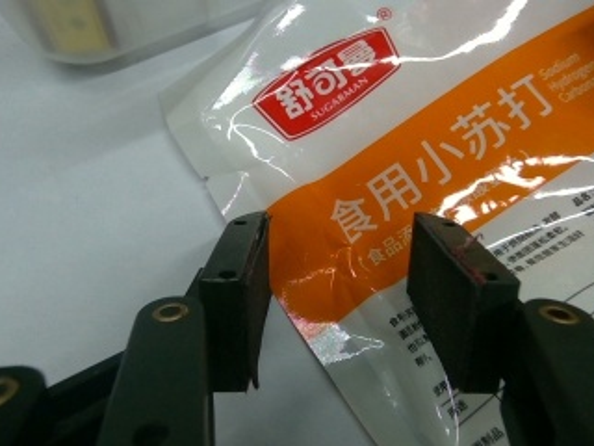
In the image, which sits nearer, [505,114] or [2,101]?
[505,114]

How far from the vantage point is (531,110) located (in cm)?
11.1

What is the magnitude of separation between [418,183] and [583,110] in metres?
0.051

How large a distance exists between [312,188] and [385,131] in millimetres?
27

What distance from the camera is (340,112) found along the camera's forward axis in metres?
0.118

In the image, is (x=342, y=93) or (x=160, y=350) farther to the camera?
(x=342, y=93)

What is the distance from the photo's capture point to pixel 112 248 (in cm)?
11.4

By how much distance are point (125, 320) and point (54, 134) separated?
6.7cm

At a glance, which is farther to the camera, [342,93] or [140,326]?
[342,93]

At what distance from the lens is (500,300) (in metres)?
0.063

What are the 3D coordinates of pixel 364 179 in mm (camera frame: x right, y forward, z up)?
(19, 113, 12)

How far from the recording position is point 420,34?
123mm

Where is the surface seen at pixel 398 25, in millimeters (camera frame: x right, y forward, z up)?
(32, 125, 62)

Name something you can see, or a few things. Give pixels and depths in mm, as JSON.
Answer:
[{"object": "pouch", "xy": [427, 147], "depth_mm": 112}]

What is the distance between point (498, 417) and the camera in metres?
0.082

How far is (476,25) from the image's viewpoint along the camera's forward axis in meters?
0.122

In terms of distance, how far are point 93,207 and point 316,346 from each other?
7.6 centimetres

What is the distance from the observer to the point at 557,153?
10.9 cm
